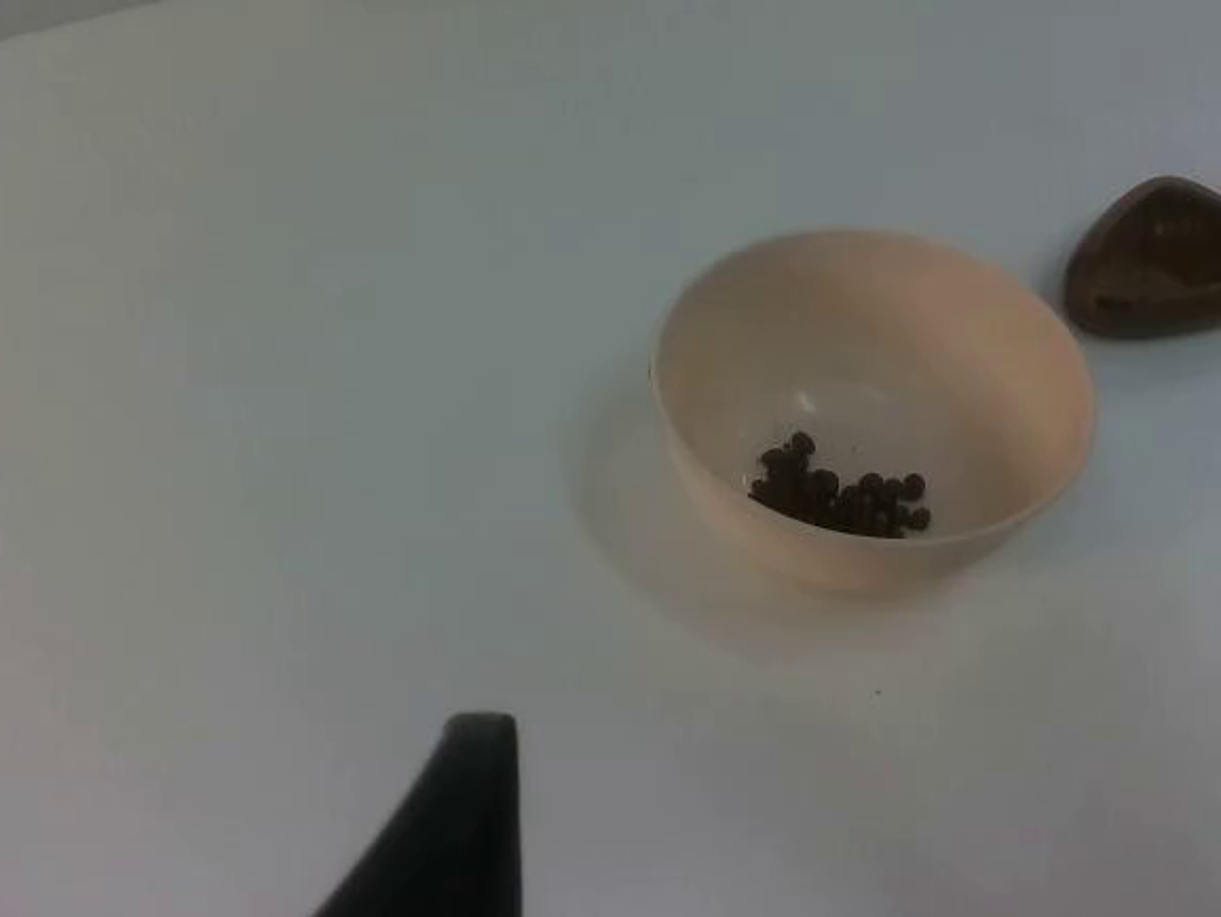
[request] I'm curious how wide the bowl @ column 894, row 347 is.
[reply] 14.6 cm
[request] The bowl @ column 894, row 347 is how far from the camera?
[reply] 50.3 cm
